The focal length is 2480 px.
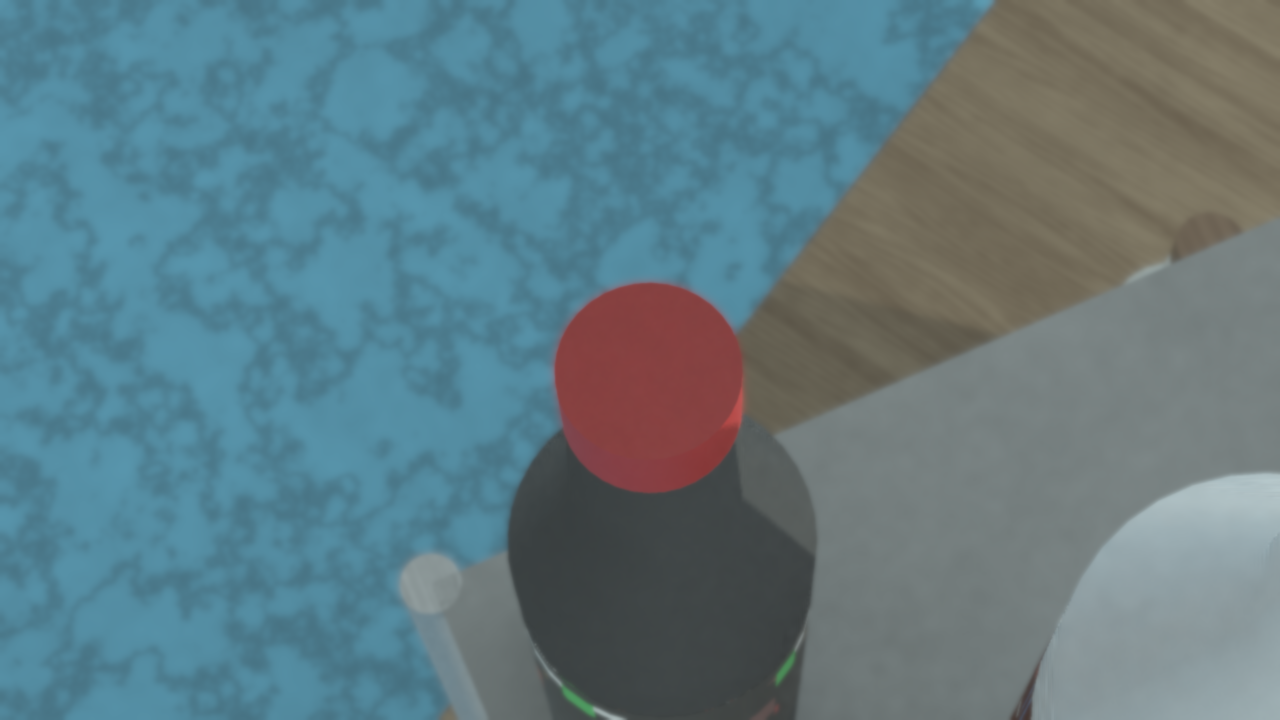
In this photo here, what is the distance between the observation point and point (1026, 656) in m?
0.608

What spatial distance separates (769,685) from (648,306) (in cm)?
13.2

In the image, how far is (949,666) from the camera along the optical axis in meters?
0.608

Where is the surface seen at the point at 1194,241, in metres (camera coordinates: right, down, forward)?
(0.238, -0.051, 1.064)

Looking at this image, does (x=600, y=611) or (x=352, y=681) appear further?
(x=352, y=681)

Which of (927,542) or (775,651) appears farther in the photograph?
(927,542)

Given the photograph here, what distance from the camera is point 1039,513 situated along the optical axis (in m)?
0.621

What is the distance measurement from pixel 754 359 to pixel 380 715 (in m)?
0.950

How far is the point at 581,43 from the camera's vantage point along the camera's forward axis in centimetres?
237.4

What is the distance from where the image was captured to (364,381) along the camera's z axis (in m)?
2.259

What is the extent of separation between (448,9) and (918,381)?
180.8cm

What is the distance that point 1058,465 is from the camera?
62.5 centimetres

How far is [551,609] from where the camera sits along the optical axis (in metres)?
0.464

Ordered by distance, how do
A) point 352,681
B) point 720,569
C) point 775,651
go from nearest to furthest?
point 720,569
point 775,651
point 352,681

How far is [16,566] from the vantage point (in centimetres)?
220.8

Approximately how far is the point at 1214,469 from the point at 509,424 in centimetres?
163.8

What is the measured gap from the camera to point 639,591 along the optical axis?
17.47 inches

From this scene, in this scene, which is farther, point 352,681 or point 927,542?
point 352,681

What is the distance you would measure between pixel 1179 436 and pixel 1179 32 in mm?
773

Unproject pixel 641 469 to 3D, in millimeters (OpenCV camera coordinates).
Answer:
(0, 17, 391)

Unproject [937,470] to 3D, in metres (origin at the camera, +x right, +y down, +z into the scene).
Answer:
(0.075, 0.028, 0.626)

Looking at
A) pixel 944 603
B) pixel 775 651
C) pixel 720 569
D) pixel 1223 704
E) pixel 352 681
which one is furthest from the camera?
pixel 352 681

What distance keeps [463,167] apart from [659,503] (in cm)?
194.1
